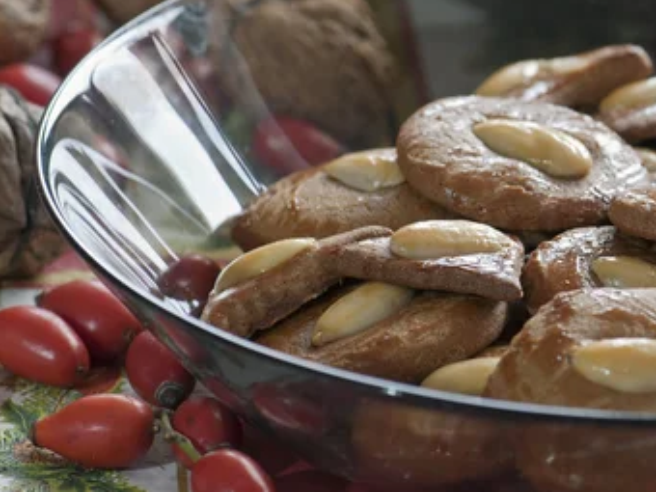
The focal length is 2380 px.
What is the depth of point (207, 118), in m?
0.47
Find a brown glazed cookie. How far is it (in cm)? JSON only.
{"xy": [637, 271], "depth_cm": 40.8}
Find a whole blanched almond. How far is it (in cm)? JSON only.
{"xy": [633, 365], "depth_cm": 37.2}
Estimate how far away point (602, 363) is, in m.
0.37
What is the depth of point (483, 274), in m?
0.40
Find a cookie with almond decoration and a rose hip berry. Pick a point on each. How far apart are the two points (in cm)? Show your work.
Cookie with almond decoration: pixel (516, 163), depth ≈ 43.3 cm
Rose hip berry: pixel (99, 431), depth ≈ 42.0 cm
Offset in the image plane ≈ 8.7 cm
Depth offset = 43.3 − 42.0 = 1.3 cm
Distance = √(offset in the image plane² + depth offset²) = √(8.7² + 1.3²) = 8.8 cm
